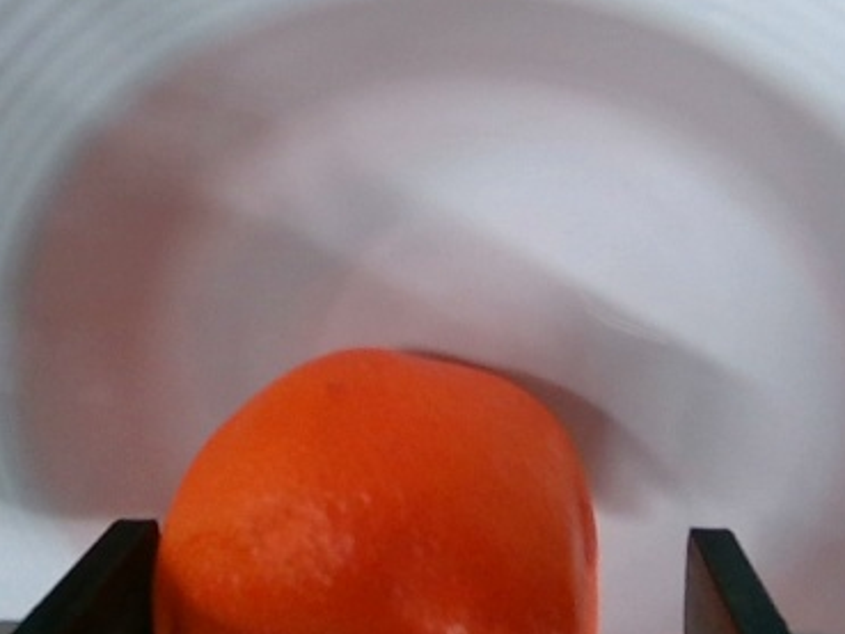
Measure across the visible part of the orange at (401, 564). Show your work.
Actual size: about 6.5 cm
Edge pixels: (159, 564), (598, 564)
Size in pixels = 598 - 159 = 439 px
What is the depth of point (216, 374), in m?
0.16
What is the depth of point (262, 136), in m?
0.14
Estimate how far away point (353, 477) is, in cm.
12.4
